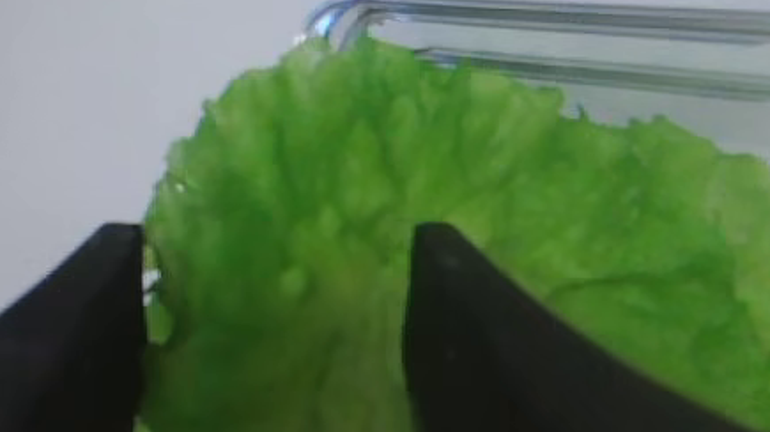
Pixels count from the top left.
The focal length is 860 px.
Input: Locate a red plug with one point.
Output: There isn't a red plug in this view.
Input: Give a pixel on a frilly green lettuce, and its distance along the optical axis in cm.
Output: 503,181, 15.8cm
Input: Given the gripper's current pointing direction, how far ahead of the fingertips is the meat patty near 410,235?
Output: I can't tell, because I don't see any meat patty.
